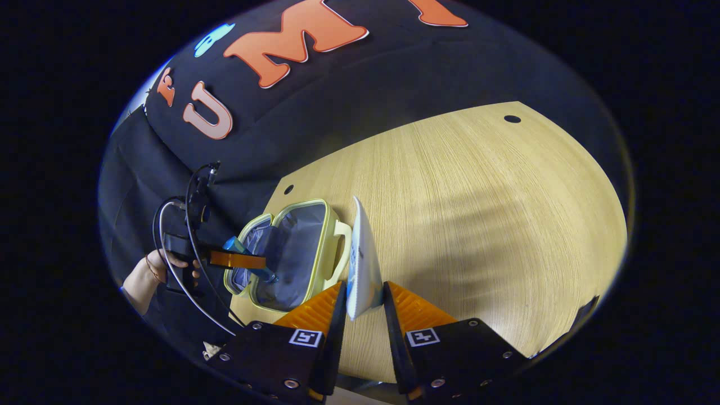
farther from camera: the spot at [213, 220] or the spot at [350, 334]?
the spot at [213, 220]
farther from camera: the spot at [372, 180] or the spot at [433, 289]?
the spot at [372, 180]
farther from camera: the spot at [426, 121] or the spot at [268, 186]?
the spot at [268, 186]
